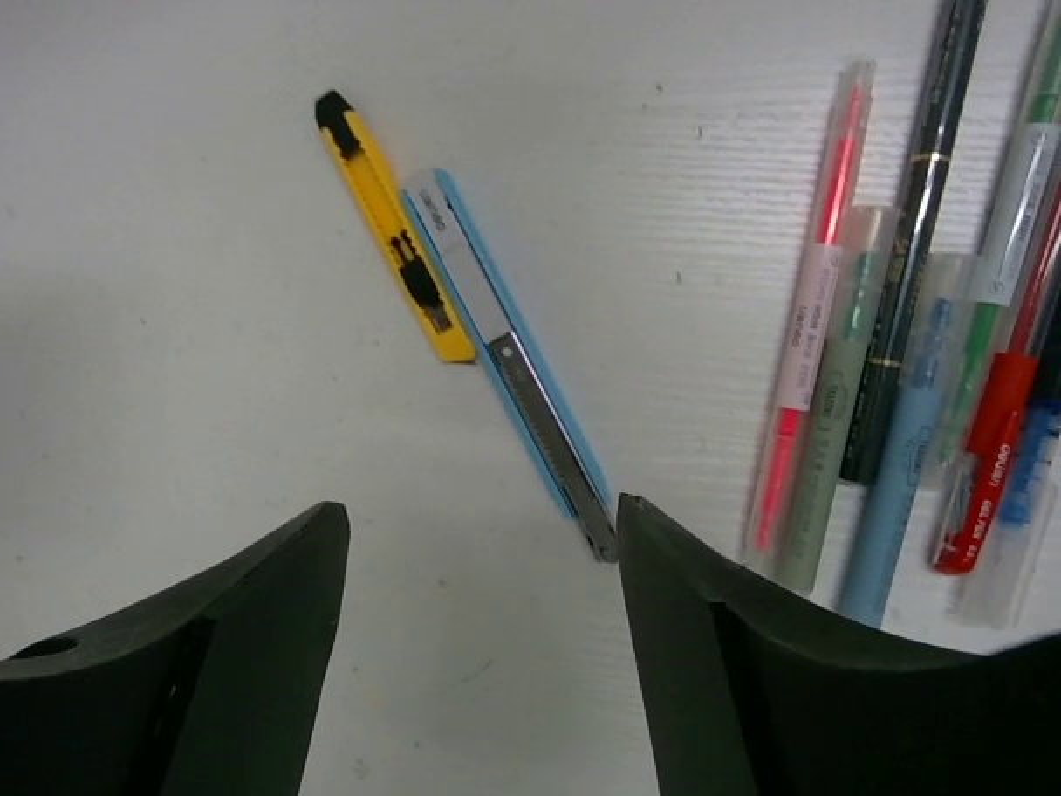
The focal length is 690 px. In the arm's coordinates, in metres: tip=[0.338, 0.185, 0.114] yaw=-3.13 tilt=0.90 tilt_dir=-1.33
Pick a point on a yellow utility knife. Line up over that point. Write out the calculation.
Yellow utility knife: pixel (353, 147)
Going straight down, the gripper lands at: (560, 479)
Offset right in the picture ≈ -0.067 m
Offset up in the picture ≈ 0.113 m
Picture right, in the arm's axes = (cos(yaw), sin(yaw)) = (cos(-3.13), sin(-3.13)) = (-1.000, -0.012)
Picture up, in the arm's axes = (-sin(yaw), cos(yaw)) = (0.012, -1.000)
Move = offset right × picture right + offset up × picture up = -0.067 × (-1.000, -0.012) + 0.113 × (0.012, -1.000) = (0.068, -0.112) m
Target = tip + move = (0.338, 0.185) + (0.068, -0.112) = (0.406, 0.073) m
Length of the move = √(0.068² + (-0.112)²) = 0.131 m
Lined up already (within 0.02 m)? 0.131 ≥ 0.02, so no
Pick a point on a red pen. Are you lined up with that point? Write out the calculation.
Red pen: pixel (993, 437)
Going straight down, the gripper lands at: (560, 479)
Offset right in the picture ≈ 0.123 m
Offset up in the picture ≈ 0.013 m
Picture right, in the arm's axes = (cos(yaw), sin(yaw)) = (cos(-3.13), sin(-3.13)) = (-1.000, -0.012)
Picture up, in the arm's axes = (-sin(yaw), cos(yaw)) = (0.012, -1.000)
Move = offset right × picture right + offset up × picture up = 0.123 × (-1.000, -0.012) + 0.013 × (0.012, -1.000) = (-0.123, -0.014) m
Target = tip + move = (0.338, 0.185) + (-0.123, -0.014) = (0.215, 0.171) m
Length of the move = √((-0.123)² + (-0.014)²) = 0.124 m
Lined up (within 0.02 m)? 0.124 ≥ 0.02, so no
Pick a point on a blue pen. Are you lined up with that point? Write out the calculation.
Blue pen: pixel (934, 349)
Going straight down, the gripper lands at: (560, 479)
Offset right in the picture ≈ 0.108 m
Offset up in the picture ≈ 0.038 m
Picture right, in the arm's axes = (cos(yaw), sin(yaw)) = (cos(-3.13), sin(-3.13)) = (-1.000, -0.012)
Picture up, in the arm's axes = (-sin(yaw), cos(yaw)) = (0.012, -1.000)
Move = offset right × picture right + offset up × picture up = 0.108 × (-1.000, -0.012) + 0.038 × (0.012, -1.000) = (-0.108, -0.039) m
Target = tip + move = (0.338, 0.185) + (-0.108, -0.039) = (0.230, 0.146) m
Length of the move = √((-0.108)² + (-0.039)²) = 0.115 m
Lined up (within 0.02 m)? 0.115 ≥ 0.02, so no
